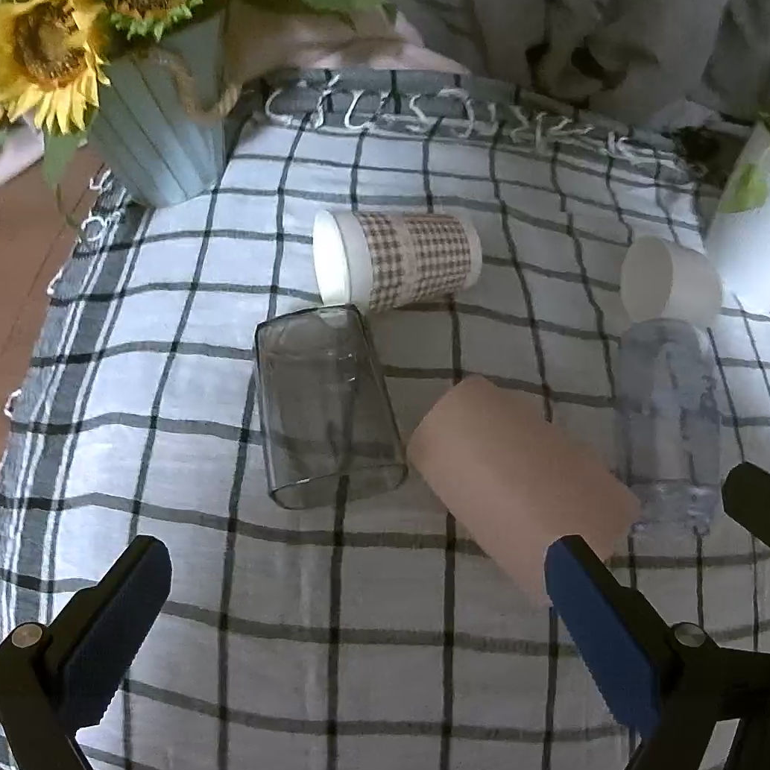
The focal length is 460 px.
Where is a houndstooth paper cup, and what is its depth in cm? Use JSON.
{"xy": [373, 261], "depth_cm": 24.0}
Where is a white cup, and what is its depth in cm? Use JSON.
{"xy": [671, 281], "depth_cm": 24.1}
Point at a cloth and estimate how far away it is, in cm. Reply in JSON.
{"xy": [344, 692], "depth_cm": 20.3}
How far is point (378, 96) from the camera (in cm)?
36.2
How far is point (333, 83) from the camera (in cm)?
35.4
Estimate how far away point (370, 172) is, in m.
0.353
